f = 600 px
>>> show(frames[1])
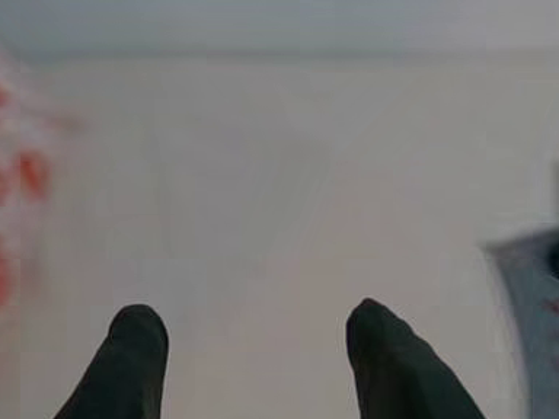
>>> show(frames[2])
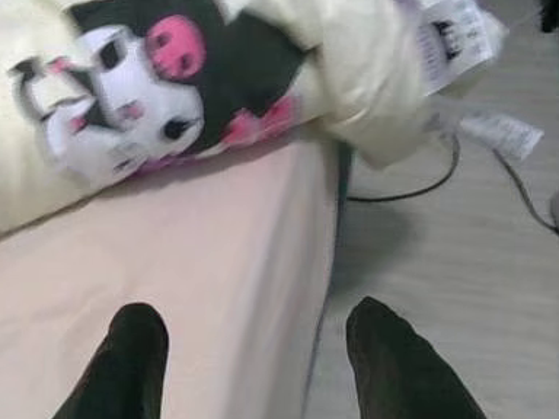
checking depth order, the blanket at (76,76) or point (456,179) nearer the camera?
I'd say the blanket at (76,76).
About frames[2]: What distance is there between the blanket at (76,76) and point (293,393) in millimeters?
About 256 mm, straight-line.
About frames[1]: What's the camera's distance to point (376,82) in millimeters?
Somewhere near 954 mm.
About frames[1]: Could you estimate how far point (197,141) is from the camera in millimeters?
798 mm.
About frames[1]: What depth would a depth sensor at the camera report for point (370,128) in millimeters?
Roughly 847 mm.
